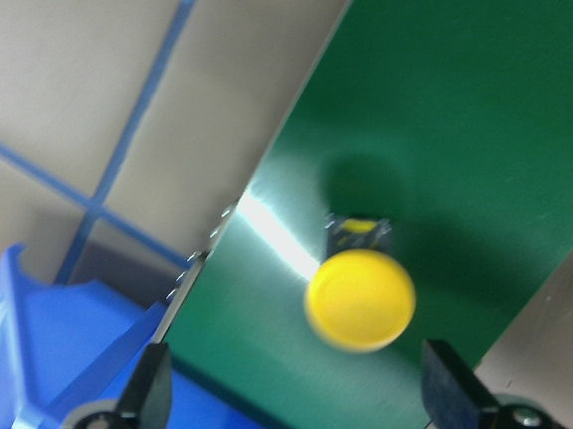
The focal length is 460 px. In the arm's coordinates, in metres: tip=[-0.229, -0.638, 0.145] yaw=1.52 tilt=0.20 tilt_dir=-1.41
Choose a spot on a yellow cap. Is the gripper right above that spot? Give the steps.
Yellow cap: at (359, 302)
Going straight down, the gripper lands at: (314, 276)
Offset right in the image ≈ 0.023 m
Offset up in the image ≈ 0.004 m
Image right, in the arm's axes = (cos(yaw), sin(yaw)) = (cos(1.52), sin(1.52)) = (0.051, 0.999)
Image up, in the arm's axes = (-sin(yaw), cos(yaw)) = (-0.999, 0.051)
Move = offset right · image right + offset up · image up = 0.023 · (0.051, 0.999) + 0.004 · (-0.999, 0.051) = (-0.003, 0.023) m
Goal = tip + move = (-0.229, -0.638) + (-0.003, 0.023) = (-0.232, -0.615) m
Distance to move = √((-0.003)² + 0.023²) = 0.023 m
Lined up (within 0.02 m)? 0.023 ≥ 0.02, so no
